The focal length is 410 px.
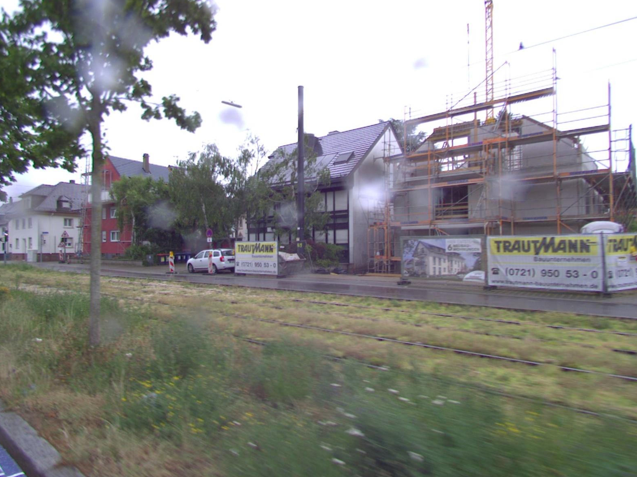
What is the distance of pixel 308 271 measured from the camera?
24568 mm

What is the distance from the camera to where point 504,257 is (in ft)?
48.0

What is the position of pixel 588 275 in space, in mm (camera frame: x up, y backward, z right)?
(-1119, -13050, 8453)

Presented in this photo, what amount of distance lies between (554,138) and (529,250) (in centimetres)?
848

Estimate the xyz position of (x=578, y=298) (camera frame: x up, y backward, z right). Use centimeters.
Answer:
(-179, -1262, 790)

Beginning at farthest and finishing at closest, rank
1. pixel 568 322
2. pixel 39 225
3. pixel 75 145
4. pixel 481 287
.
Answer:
1. pixel 39 225
2. pixel 481 287
3. pixel 568 322
4. pixel 75 145

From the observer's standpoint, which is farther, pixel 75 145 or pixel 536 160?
pixel 536 160

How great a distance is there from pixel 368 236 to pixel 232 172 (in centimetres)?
1094

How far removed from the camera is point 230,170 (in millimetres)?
28723

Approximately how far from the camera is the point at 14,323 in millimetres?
6537

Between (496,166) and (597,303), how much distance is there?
12527 millimetres

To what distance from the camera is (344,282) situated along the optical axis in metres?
18.7

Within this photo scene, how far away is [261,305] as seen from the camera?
36.2ft

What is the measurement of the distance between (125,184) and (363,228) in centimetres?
2624

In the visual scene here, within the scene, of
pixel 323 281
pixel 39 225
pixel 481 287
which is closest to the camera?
pixel 481 287

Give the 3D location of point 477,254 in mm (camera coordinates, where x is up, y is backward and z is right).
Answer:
(-578, -15171, 5846)

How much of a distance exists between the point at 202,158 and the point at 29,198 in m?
43.9

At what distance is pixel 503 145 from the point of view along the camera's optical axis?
2193 centimetres

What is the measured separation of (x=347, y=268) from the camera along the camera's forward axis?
28.1 m

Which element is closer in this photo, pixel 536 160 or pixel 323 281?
pixel 323 281

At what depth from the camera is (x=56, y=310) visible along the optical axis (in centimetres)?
842

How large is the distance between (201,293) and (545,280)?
11.7 metres

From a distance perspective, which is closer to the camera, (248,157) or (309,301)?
(309,301)
